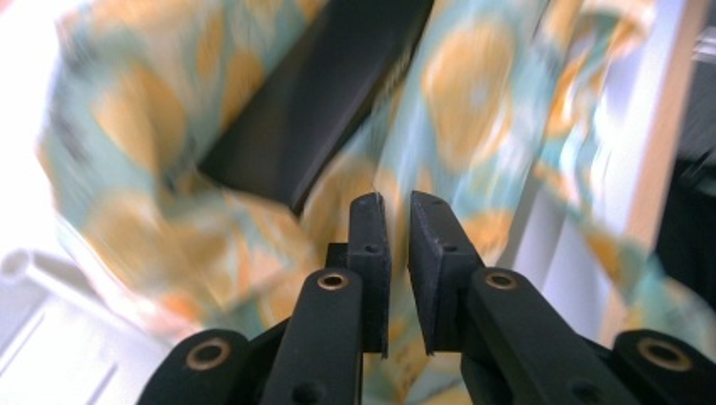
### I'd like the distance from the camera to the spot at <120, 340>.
~6.9in

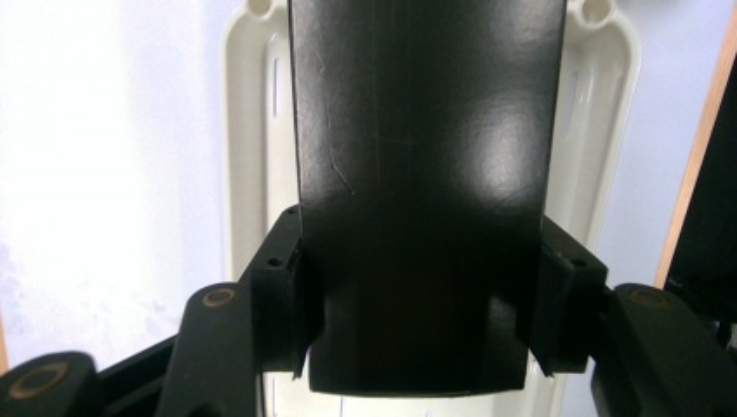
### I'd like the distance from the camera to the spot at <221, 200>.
~10.4in

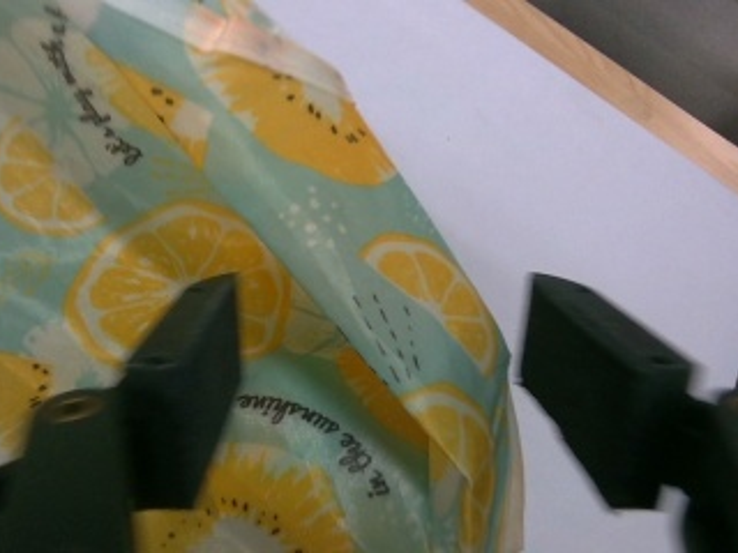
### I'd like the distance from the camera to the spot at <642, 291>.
~10.7in

